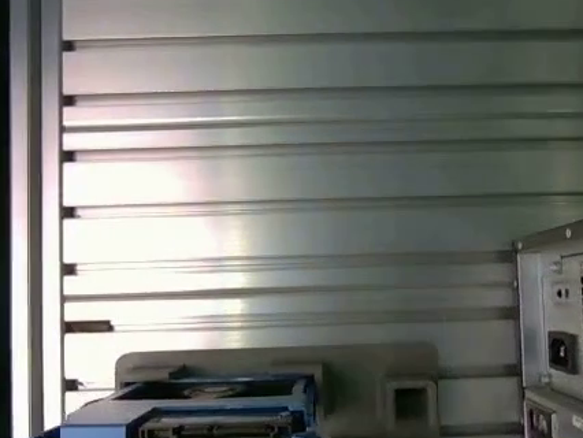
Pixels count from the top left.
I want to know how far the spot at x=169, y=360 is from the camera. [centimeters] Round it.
36 centimeters

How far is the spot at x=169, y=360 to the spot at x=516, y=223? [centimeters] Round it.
26 centimeters

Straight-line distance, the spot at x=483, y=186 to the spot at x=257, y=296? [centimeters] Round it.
18 centimeters

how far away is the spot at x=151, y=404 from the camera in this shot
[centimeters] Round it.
25 centimeters

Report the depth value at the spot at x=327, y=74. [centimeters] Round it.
39 centimeters

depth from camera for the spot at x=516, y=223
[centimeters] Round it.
37 centimeters

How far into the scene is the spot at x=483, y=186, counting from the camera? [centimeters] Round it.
37 centimeters

